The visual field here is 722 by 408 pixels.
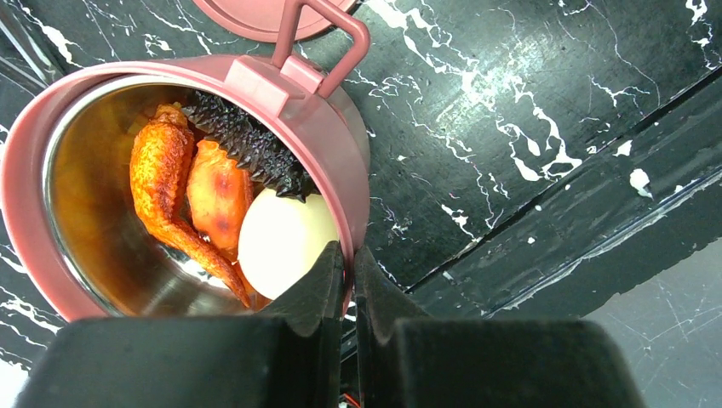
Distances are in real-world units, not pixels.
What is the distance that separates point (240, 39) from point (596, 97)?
0.849 ft

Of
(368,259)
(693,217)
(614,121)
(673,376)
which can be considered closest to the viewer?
(368,259)

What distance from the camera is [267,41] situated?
0.25 meters

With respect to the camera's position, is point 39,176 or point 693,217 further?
point 693,217

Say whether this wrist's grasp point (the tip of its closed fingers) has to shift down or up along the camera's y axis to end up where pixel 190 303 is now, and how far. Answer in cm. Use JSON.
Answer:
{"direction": "down", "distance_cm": 3.6}

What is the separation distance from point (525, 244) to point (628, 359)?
170mm

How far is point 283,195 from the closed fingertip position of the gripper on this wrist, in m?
0.04

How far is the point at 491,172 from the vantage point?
0.948 feet

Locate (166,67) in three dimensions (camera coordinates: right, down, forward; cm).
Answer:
(-6.1, -4.5, 11.8)

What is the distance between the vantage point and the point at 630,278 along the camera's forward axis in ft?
1.03

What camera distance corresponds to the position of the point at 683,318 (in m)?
0.33

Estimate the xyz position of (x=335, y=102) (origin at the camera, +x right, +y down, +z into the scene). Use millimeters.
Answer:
(-11, -58, 202)

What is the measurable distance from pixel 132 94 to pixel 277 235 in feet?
0.28

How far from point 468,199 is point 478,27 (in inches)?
5.00

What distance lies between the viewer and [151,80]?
125mm

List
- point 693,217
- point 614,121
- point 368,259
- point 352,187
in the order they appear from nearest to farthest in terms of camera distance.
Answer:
1. point 368,259
2. point 352,187
3. point 614,121
4. point 693,217

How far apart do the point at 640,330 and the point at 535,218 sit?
0.16 m

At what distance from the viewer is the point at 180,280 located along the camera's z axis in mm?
209

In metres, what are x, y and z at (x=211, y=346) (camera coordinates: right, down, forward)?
(-0.013, 0.012, 0.032)

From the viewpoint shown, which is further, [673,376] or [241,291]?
[673,376]

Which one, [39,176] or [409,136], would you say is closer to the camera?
[39,176]

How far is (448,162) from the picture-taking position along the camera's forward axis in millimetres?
289

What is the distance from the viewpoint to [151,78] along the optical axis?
0.408 feet

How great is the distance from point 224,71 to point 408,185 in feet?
0.65

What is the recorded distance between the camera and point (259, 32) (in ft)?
0.82

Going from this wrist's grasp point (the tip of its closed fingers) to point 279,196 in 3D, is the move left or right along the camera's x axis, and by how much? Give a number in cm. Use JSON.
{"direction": "left", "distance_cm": 2.8}

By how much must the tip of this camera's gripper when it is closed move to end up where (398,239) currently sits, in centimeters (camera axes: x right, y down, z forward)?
(4.1, 1.0, 17.1)
